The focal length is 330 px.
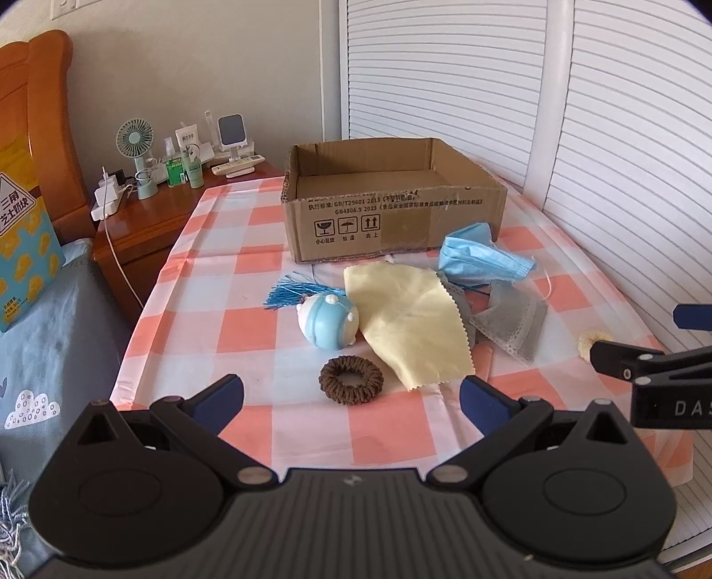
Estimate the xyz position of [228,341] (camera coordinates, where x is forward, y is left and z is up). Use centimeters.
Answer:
(28.0, 11.1, -3.9)

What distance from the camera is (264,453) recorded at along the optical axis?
0.20m

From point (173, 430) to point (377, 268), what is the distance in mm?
259

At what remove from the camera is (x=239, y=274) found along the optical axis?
1.153 feet

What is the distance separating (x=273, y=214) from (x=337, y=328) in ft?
0.90

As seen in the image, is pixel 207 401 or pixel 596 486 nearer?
pixel 596 486

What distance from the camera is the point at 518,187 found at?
0.57m

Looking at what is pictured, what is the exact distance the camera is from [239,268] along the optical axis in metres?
0.36

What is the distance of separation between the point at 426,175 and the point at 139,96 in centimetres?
82.7

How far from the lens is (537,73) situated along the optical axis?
41.4cm

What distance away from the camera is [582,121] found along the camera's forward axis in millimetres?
365

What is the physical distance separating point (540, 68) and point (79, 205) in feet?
3.35

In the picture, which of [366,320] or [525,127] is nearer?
[366,320]

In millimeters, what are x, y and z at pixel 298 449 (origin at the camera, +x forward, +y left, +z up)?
(204, 36, -101)

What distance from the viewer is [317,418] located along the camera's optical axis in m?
0.22

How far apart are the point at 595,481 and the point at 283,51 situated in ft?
3.74

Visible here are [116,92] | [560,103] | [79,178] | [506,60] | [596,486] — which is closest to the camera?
[596,486]

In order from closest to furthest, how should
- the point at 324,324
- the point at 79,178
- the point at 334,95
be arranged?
the point at 324,324 → the point at 79,178 → the point at 334,95

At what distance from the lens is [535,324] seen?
0.912ft

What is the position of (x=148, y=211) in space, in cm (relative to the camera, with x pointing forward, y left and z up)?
(62.7, 45.8, 19.4)

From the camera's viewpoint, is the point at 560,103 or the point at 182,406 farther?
the point at 560,103

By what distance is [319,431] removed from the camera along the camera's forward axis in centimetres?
21.5

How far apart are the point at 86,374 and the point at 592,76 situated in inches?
35.38
